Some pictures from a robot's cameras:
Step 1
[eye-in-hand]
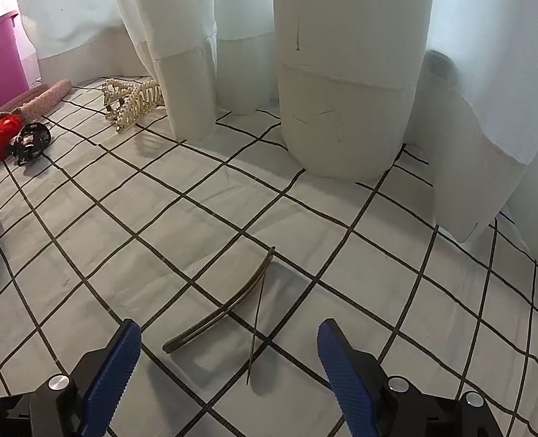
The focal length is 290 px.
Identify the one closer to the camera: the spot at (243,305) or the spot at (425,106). That's the spot at (243,305).
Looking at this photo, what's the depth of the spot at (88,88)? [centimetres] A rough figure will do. Around 33 cm.
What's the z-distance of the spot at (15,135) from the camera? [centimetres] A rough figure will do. Estimated at 23 cm.
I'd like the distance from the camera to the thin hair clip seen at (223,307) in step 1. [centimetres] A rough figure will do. The depth is 12 cm.
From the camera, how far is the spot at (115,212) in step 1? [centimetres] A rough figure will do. It's roughly 16 cm from the lens.
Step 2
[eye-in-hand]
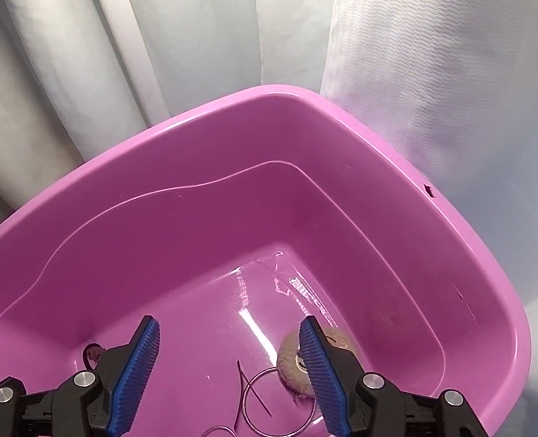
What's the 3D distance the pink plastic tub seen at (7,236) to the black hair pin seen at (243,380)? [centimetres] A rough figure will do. Just about 24 cm.
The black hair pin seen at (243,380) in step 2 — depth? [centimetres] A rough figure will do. Around 25 cm.
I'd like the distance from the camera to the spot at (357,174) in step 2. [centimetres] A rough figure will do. Its depth is about 18 cm.
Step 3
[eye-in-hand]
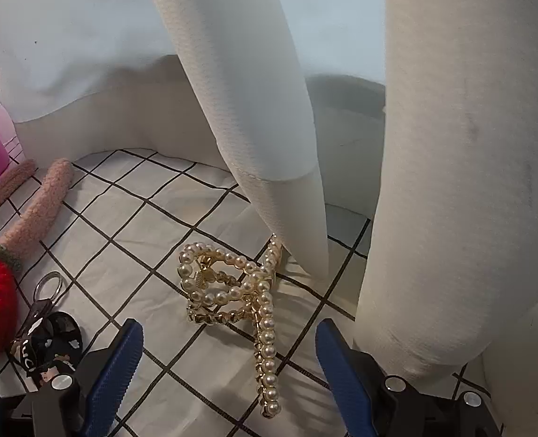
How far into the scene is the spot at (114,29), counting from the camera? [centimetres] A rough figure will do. Depth: 17 cm.
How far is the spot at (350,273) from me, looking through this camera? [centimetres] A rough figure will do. Roughly 16 cm from the viewpoint.
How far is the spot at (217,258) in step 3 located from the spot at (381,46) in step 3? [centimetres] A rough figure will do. Somewhere around 13 cm.
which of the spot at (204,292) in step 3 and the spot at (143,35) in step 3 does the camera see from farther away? The spot at (143,35) in step 3 is the more distant one.
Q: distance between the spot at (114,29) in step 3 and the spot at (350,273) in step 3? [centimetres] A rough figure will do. Straight line: 25 cm.
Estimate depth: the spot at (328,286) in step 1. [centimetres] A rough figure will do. It's about 13 cm away.
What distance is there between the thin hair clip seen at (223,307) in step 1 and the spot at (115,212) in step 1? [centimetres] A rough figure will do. Somewhere around 10 cm.
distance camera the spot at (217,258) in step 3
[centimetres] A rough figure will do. 14 cm.
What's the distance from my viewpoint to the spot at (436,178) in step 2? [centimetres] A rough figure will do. Roughly 15 cm from the viewpoint.
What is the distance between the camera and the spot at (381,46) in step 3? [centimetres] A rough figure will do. Around 11 cm.
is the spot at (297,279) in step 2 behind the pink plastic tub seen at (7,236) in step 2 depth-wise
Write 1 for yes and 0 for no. 1
